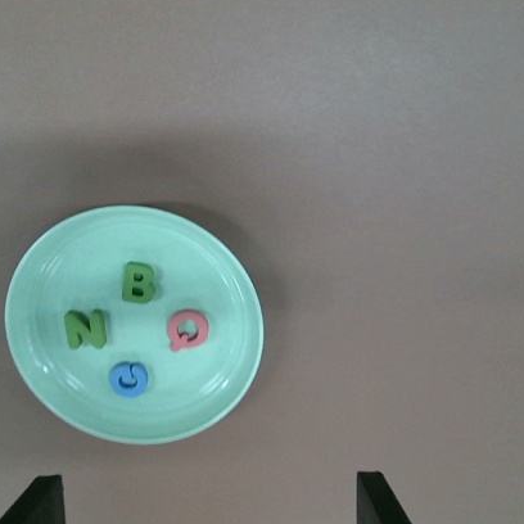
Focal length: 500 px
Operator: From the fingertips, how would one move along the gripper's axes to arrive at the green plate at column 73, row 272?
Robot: 12.0 cm left, 5.5 cm up, 23.4 cm forward
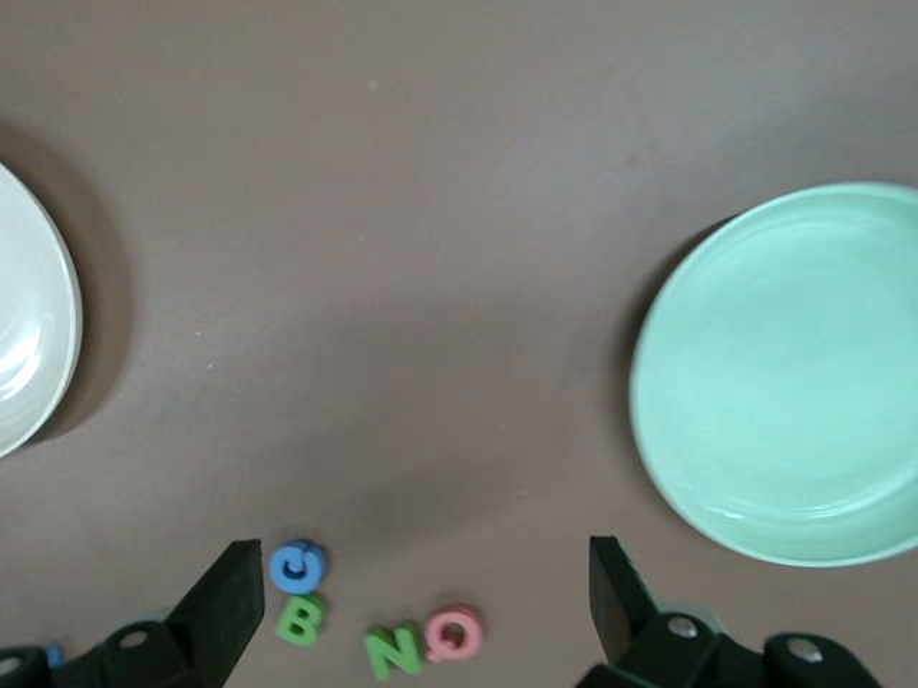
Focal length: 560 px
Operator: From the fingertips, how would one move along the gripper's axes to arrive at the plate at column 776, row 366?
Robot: 18.3 cm right, 3.3 cm up, 13.9 cm forward
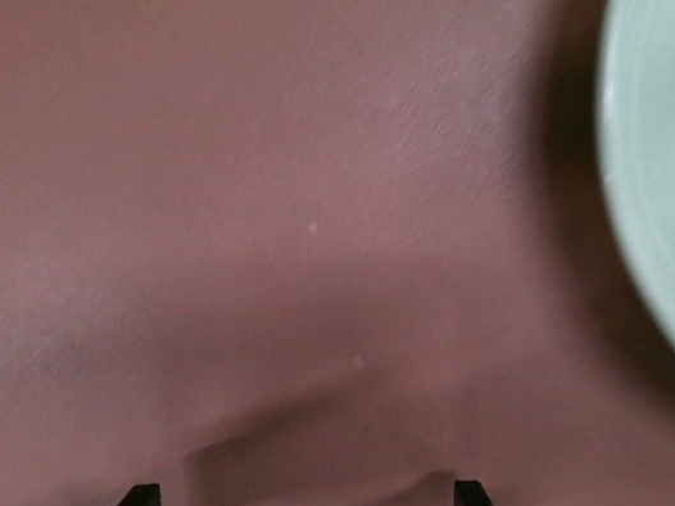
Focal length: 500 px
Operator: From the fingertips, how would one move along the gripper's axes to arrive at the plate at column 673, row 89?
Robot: 9.8 cm right, 12.1 cm up, 2.1 cm back
